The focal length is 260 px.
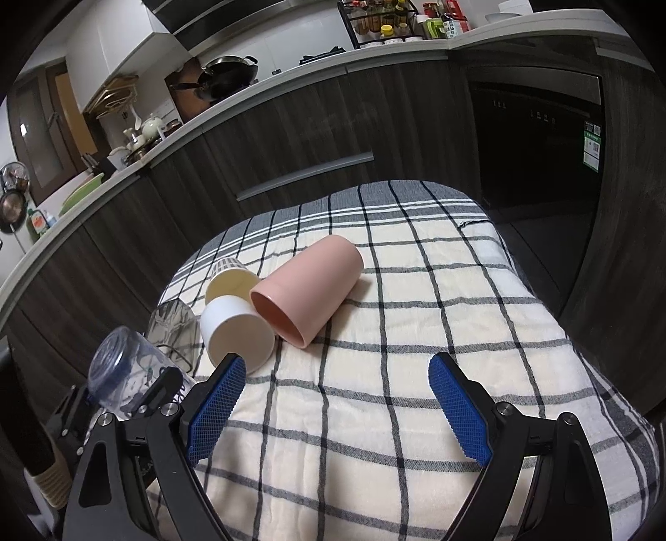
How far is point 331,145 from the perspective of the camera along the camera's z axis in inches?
32.65

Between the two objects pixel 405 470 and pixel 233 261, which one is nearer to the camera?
pixel 405 470

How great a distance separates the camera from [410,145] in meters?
0.803

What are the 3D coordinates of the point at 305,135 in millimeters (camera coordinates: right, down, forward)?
(-114, -543, 805)

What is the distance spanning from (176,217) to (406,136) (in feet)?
3.565

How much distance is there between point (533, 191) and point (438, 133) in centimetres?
43.1

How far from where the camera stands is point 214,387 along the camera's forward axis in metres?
0.083

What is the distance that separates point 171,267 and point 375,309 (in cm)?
112.8

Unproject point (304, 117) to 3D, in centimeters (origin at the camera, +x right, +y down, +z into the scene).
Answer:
(-11.6, -59.1, 75.7)

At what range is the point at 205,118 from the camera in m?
0.718

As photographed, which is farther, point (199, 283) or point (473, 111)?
point (473, 111)

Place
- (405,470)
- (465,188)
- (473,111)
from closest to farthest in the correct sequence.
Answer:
(405,470), (473,111), (465,188)

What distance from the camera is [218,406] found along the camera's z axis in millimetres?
82

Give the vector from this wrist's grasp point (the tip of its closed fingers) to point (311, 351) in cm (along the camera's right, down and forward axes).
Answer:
(-2.6, 2.6, 11.0)

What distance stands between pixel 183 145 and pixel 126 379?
106.2cm

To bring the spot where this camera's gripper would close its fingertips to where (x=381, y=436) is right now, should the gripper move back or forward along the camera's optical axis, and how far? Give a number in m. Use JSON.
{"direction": "forward", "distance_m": 0.033}

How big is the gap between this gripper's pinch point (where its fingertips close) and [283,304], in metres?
0.089

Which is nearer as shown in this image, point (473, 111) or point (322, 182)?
point (473, 111)

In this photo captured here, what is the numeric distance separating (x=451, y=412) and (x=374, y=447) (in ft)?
0.324

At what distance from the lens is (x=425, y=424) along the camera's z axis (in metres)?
0.158

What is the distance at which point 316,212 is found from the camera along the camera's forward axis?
45.8 centimetres

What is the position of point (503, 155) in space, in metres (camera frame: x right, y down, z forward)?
(0.496, -0.389, 0.575)

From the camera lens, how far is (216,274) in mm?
266

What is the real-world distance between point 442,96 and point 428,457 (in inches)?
38.31

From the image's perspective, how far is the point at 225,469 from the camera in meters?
0.164

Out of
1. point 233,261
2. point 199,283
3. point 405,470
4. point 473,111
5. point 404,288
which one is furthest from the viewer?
point 473,111

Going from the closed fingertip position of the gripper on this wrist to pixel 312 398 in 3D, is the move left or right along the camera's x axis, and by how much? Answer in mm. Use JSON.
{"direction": "left", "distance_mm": 22}
